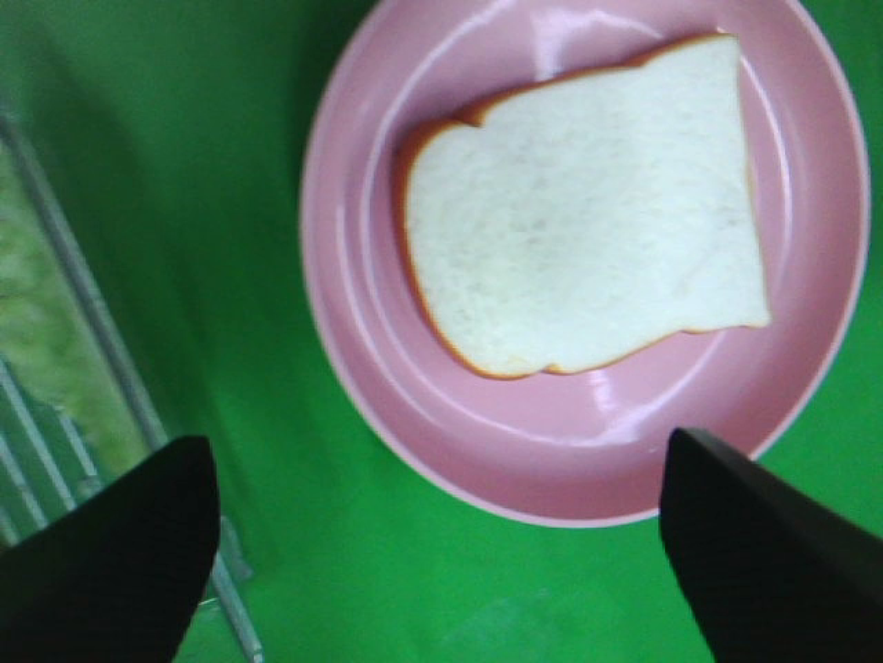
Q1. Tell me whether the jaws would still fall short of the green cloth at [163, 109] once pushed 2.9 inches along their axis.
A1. yep

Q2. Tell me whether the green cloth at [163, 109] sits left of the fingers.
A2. yep

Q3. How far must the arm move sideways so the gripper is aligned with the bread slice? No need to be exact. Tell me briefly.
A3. Best guess: 2 inches right.

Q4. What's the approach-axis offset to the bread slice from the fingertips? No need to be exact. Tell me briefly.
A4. 5 inches in the pointing direction.

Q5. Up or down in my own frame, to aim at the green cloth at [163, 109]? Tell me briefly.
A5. Up, as the camera sees it.

